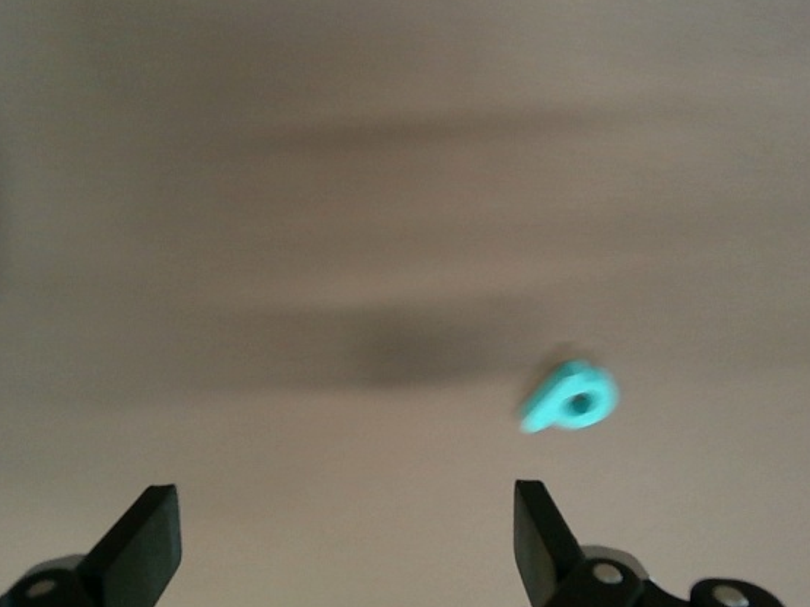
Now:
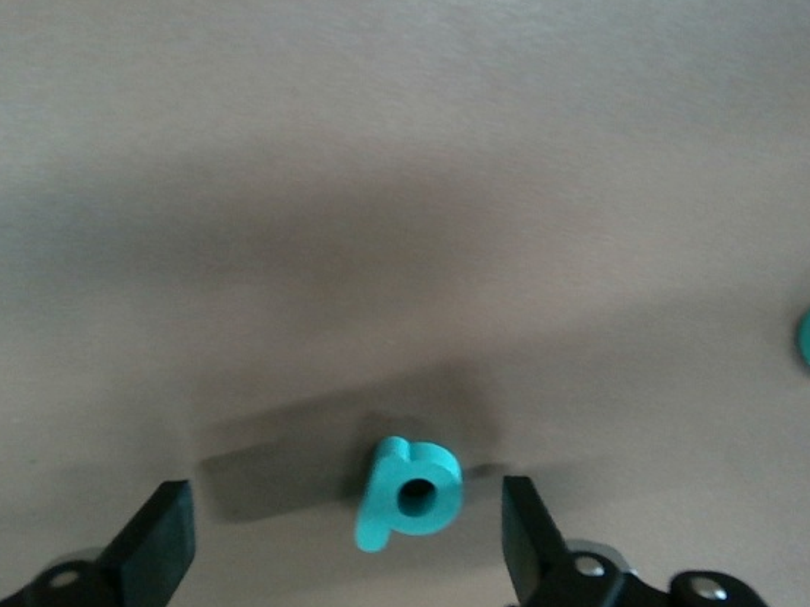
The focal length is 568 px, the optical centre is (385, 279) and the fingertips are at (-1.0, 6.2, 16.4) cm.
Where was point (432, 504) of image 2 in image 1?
[587, 410]
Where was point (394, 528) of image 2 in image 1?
[554, 422]
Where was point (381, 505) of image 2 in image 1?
[555, 405]
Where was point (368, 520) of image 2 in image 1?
[536, 415]
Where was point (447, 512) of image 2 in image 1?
[598, 414]
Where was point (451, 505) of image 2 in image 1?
[604, 410]
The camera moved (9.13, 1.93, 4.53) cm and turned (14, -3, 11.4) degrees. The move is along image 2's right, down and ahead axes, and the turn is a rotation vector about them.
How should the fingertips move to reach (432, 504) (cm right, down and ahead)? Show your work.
Match in image 1: (587, 410)
Lens distortion: small
Without the rotation = (587, 410) rotated by (-14, 3, -11.4) degrees = (679, 520)
Parallax in x = 679 − 432 = 247 px
Pixels from centre = 679 − 385 = 294 px
Depth = (focal length × move right − pixels from centre × move ahead) ÷ parallax = (568 × 9.13 − 294 × 4.53) ÷ 247 = (5185.84 − 1331.82) ÷ 247 = 3854.02 ÷ 247 = 15.6 cm
Right of the camera = (x − centre x) × depth ÷ focal length = (432 − 385) × 15.6 ÷ 568 = 1.3 cm
Down from the camera = (y − centre y) × depth ÷ focal length = (504 − 279) × 15.6 ÷ 568 = 6.2 cm
Offset = (right, down, depth) − fingertips = (1.3, 6.2, 15.6) − (-1.0, 6.2, 16.4) = (2.3, 0.0, -0.8) cm
Between the fingers? maybe
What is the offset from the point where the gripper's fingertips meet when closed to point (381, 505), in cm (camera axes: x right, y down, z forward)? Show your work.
Match in image 1: (555, 405)
Lens distortion: small
Without the rotation = (555, 405) rotated by (-14, 3, -11.4) degrees = (642, 521)
Parallax in x = 642 − 381 = 261 px
Pixels from centre = 642 − 385 = 257 px
Depth = (focal length × move right − pixels from centre × move ahead) ÷ parallax = (568 × 9.13 − 257 × 4.53) ÷ 261 = (5185.84 − 1164.21) ÷ 261 = 4021.63 ÷ 261 = 15.4 cm
Right of the camera = (x − centre x) × depth ÷ focal length = (381 − 385) × 15.4 ÷ 568 = -0.1 cm
Down from the camera = (y − centre y) × depth ÷ focal length = (505 − 279) × 15.4 ÷ 568 = 6.1 cm
Offset = (right, down, depth) − fingertips = (-0.1, 6.1, 15.4) − (-1.0, 6.2, 16.4) = (0.9, -0.1, -1.0) cm
Between the fingers? yes
